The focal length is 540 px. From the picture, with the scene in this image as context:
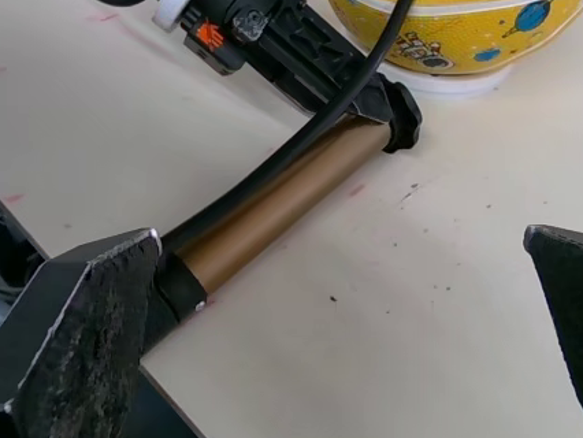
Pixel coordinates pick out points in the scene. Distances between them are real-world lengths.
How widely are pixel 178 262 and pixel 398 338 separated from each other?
0.311 ft

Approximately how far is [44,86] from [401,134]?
0.687 ft

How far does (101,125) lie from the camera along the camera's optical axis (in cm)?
29.4

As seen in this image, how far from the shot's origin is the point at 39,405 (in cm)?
6.0

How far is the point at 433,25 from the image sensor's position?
266 millimetres

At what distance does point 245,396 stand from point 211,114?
0.531 feet

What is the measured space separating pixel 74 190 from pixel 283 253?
0.359 feet

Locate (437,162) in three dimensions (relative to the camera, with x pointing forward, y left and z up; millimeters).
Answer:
(287, -78, 30)

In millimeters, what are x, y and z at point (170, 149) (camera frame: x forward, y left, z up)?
(284, 64, 36)

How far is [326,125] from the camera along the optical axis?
0.745 feet

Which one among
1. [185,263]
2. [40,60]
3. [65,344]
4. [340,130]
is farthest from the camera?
[40,60]

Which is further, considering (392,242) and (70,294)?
(392,242)

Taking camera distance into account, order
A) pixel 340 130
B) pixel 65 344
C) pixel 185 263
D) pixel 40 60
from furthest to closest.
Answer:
1. pixel 40 60
2. pixel 340 130
3. pixel 185 263
4. pixel 65 344

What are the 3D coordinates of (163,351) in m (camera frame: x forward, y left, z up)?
(0.215, 0.051, -0.053)

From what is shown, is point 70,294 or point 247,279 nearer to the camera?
point 70,294

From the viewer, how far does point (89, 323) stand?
73mm

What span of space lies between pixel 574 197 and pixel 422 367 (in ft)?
0.43

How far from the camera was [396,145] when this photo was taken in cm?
28.6

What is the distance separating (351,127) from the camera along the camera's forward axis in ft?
0.85

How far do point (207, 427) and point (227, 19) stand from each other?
0.541 ft

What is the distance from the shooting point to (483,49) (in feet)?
0.92

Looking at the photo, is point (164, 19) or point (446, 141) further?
point (446, 141)

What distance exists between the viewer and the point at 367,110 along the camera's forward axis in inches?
9.86
